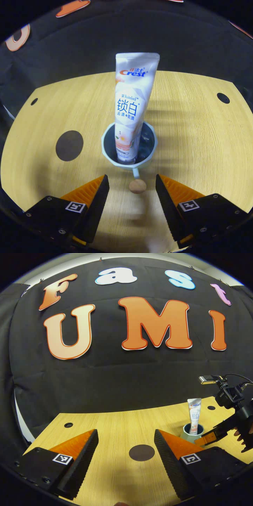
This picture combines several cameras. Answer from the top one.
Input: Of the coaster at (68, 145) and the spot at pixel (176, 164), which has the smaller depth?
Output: Looks like the spot at pixel (176, 164).
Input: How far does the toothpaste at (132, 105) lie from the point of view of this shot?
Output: That's 10 cm.
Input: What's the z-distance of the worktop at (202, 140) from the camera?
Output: 21 cm or so.
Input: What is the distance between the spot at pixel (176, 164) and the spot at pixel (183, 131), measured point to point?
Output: About 9 cm.
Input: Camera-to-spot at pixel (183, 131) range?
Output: About 23 cm.
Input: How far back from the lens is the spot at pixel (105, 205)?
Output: About 17 cm from the camera.
